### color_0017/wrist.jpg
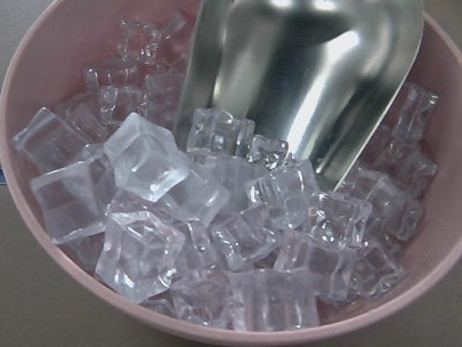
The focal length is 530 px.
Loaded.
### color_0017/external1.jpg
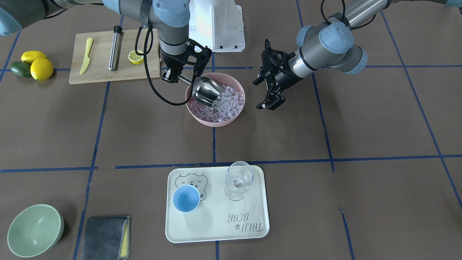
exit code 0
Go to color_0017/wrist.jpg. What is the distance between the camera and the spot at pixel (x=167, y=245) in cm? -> 21.7 cm or so.
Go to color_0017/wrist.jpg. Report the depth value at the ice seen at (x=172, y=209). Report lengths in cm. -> Estimated at 22.4 cm.
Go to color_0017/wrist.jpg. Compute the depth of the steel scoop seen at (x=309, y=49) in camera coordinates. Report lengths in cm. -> It's roughly 24.4 cm from the lens.
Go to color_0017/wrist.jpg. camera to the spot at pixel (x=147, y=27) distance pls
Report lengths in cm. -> 27.9 cm, roughly.
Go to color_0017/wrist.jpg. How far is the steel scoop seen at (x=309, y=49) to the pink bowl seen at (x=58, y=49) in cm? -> The distance is about 12.0 cm.
